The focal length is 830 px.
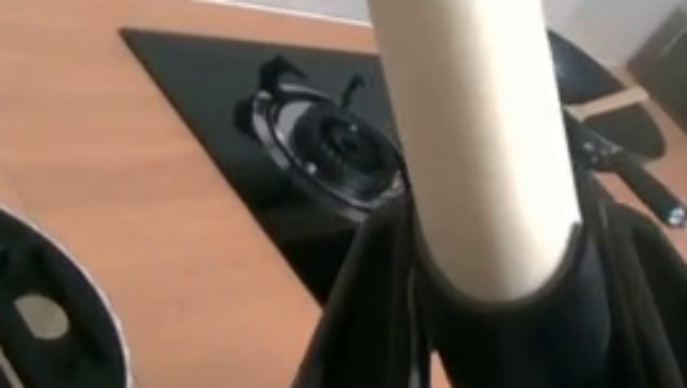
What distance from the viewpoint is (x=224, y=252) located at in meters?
0.71

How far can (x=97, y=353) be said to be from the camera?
315 mm

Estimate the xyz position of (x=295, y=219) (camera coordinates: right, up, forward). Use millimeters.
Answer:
(-44, -25, 800)

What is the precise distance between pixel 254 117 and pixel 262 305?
0.26 m

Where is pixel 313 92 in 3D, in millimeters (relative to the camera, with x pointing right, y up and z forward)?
(-31, 111, 941)

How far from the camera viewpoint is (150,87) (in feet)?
2.72

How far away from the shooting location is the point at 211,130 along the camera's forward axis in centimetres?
82.5

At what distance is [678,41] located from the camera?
1.55 m

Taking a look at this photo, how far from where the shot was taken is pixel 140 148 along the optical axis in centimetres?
75.0

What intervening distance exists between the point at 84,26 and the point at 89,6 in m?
0.04

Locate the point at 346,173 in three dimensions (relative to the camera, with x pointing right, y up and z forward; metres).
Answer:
(0.005, 0.020, 0.880)

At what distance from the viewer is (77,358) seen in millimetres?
310

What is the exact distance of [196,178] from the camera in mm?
760

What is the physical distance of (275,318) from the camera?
0.68 meters
